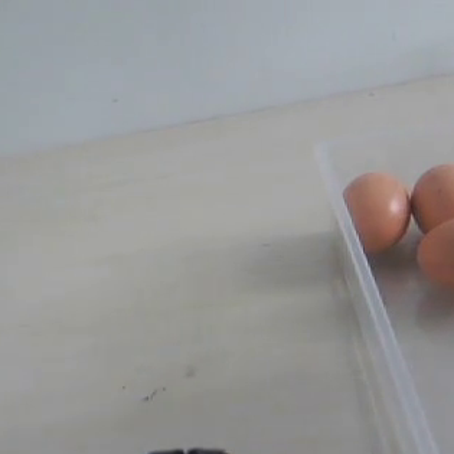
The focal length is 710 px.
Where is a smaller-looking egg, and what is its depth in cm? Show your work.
Pixel: (376, 201)
Endpoints: (366, 173), (394, 244)
Size in pixels = sqrt((394 - 366)**2 + (244 - 173)**2) = 76 px
Physical size ~ 4.4 cm
Distance = focal length * physical size / size in pixels = 710 * 4.4 / 76 = 41.1 cm
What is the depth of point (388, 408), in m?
0.337
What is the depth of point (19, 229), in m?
0.544
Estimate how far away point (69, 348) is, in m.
0.412
